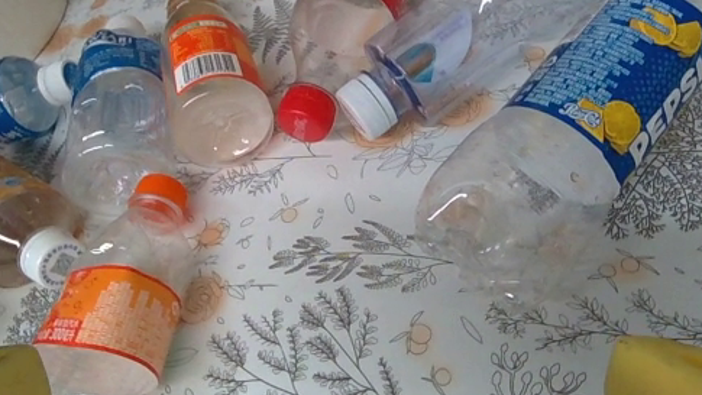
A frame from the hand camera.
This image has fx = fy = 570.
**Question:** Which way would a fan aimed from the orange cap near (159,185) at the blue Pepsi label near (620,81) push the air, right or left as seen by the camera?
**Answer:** right

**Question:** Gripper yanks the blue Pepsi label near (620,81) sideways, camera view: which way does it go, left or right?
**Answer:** left

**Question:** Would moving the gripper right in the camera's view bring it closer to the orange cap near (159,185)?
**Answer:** no

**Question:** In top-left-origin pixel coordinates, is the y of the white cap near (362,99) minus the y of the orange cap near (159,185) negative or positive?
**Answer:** negative

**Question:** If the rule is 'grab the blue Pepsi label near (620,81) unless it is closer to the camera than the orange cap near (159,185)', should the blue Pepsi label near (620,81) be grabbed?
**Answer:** no

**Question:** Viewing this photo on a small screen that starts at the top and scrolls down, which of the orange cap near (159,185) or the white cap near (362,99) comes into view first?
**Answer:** the white cap

